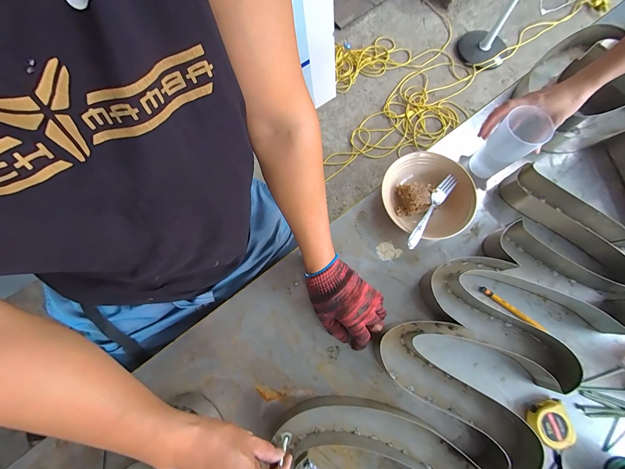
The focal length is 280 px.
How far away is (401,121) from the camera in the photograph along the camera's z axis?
1486 millimetres

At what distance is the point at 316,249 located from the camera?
1.430 feet

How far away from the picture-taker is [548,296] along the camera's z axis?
0.496 m

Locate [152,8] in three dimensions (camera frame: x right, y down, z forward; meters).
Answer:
(-0.104, -0.147, 0.183)

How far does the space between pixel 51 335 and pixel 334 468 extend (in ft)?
1.385

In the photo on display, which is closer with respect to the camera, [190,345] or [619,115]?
[190,345]

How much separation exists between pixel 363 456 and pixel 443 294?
292mm

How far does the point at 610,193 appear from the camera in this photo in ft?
1.853

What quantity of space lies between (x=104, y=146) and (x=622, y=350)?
2.647 feet

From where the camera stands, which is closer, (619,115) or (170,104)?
(170,104)

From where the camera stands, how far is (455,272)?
20.33 inches

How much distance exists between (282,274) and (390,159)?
1118 mm

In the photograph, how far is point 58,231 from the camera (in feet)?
0.838

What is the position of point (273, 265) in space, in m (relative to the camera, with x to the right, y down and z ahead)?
(-0.071, 0.058, 0.520)

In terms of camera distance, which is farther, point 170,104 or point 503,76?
point 503,76

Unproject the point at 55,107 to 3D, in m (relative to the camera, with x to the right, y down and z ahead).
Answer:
(-0.166, -0.082, 0.182)

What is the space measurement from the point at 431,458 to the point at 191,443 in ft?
1.191

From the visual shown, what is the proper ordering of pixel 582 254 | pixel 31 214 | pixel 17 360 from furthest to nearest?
pixel 582 254 > pixel 17 360 > pixel 31 214

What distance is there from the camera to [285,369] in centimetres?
47.2

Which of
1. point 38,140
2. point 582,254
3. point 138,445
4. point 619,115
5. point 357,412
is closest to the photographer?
point 38,140

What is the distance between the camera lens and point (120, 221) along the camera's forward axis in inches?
10.91

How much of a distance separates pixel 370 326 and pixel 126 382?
0.330 meters

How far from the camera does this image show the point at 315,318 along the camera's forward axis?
0.499m
